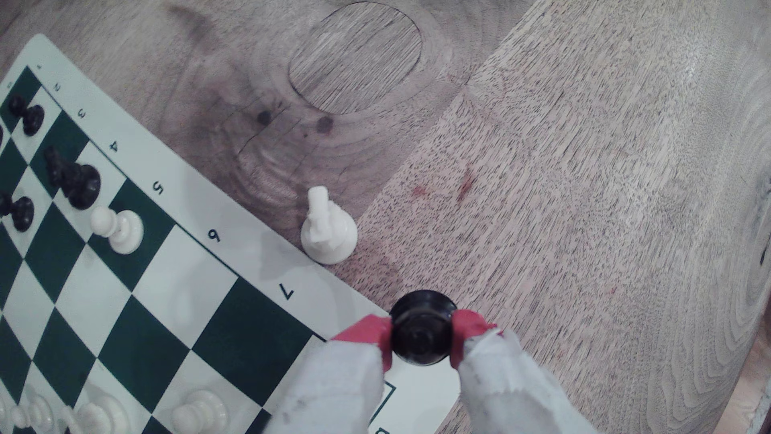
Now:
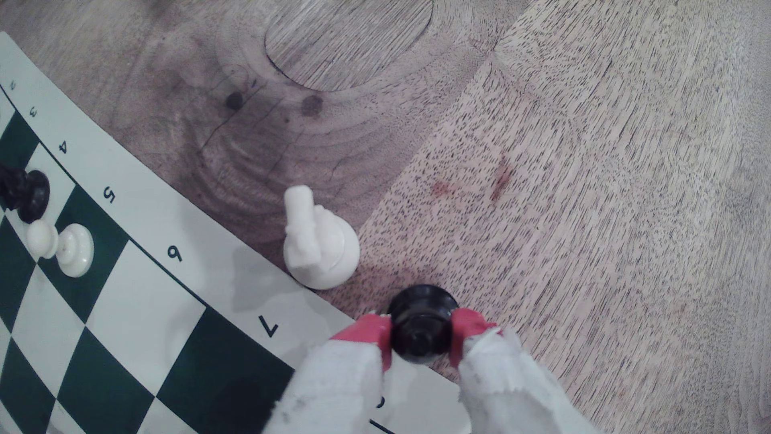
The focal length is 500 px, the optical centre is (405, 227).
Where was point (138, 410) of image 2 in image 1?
[174, 361]
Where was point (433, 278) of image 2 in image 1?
[411, 258]
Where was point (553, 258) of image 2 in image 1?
[503, 246]
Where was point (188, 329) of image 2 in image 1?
[222, 294]
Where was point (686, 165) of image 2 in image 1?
[622, 177]
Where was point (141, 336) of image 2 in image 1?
[183, 300]
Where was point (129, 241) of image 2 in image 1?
[175, 225]
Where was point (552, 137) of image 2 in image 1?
[507, 154]
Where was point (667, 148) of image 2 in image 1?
[605, 163]
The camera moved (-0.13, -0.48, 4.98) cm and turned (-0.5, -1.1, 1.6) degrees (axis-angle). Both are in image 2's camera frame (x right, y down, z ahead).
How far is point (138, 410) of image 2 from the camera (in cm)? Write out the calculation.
Same point in image 1: (174, 361)
Lens distortion: too large to triangulate
Estimated depth ≈ 12.8 cm
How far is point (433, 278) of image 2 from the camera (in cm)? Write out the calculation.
Same point in image 1: (411, 258)
Lens distortion: small
Without the rotation = (411, 258) rotated by (0.5, 1.1, -1.6) degrees = (421, 253)
Disparity in y = 253 − 278 = -25 px
Pixels from centre = 253 − 227 = 26 px
Depth = (focal length × move down − pixels from centre × move ahead) ÷ disparity = (500 × (-0.48) − 26 × 4.98) ÷ (-25) = (-240 − 129.48) ÷ (-25) = -369.48 ÷ (-25) = 14.8 cm
